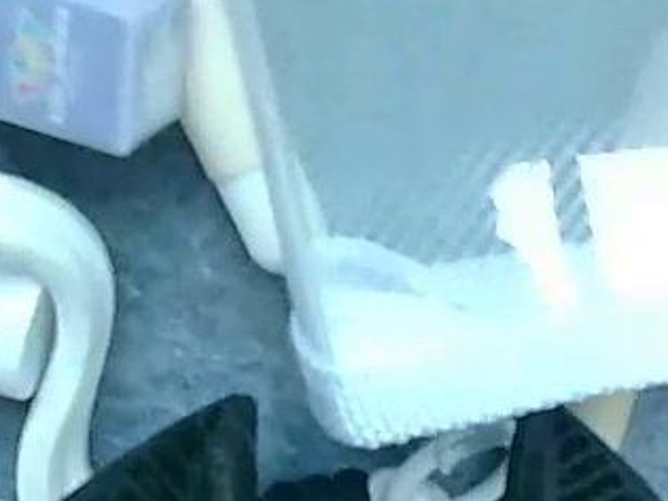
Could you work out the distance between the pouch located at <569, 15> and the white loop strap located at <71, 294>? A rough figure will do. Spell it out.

Seven centimetres

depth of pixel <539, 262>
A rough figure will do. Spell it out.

Thirteen centimetres

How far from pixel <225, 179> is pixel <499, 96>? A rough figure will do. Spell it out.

Four centimetres

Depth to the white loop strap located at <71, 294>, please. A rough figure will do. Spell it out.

Thirteen centimetres

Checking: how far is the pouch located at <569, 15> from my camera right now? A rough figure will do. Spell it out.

Twelve centimetres

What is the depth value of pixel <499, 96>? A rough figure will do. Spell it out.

Twelve centimetres

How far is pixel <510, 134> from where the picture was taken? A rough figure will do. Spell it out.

Twelve centimetres

